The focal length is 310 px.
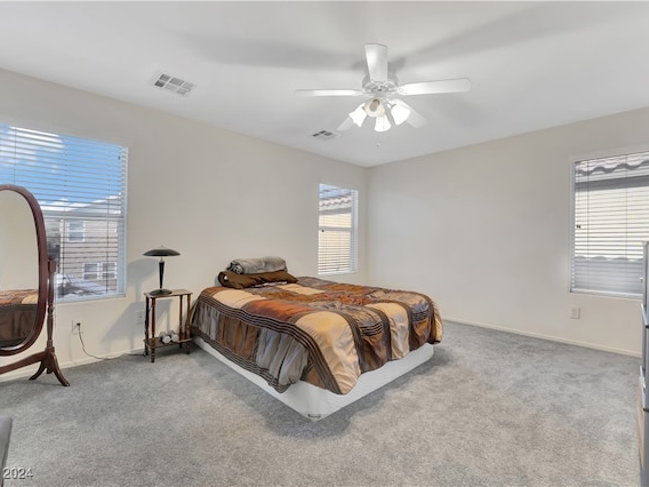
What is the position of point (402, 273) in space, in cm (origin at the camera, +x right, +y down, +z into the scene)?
(132, 51, 519)

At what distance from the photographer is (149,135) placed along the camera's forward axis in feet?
10.9

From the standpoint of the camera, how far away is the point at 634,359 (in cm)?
297

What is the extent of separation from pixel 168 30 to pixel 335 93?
117 cm

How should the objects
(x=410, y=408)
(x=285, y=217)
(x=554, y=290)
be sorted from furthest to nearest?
(x=285, y=217) > (x=554, y=290) > (x=410, y=408)

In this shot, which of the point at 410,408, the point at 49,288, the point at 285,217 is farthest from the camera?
the point at 285,217

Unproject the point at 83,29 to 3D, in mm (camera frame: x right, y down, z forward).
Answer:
(-1571, -1403, 2098)

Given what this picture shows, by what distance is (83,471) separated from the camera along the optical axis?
62.7 inches

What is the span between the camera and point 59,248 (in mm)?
2873

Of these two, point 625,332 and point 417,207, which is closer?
point 625,332

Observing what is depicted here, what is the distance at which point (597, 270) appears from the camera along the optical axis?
3.40 metres

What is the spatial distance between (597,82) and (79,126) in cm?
460

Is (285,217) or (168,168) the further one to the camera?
(285,217)

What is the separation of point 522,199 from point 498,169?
1.66 feet

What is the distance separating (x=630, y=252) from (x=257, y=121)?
427 cm

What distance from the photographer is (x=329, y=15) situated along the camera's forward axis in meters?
1.90

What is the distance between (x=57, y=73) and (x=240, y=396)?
302cm

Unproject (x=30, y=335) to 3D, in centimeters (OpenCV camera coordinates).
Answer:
(-222, 69, 243)

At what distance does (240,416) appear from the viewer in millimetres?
2073

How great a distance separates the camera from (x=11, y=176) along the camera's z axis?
2.66 m

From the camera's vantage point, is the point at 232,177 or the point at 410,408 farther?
the point at 232,177

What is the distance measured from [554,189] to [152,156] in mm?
4560

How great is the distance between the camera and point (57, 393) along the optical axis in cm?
238
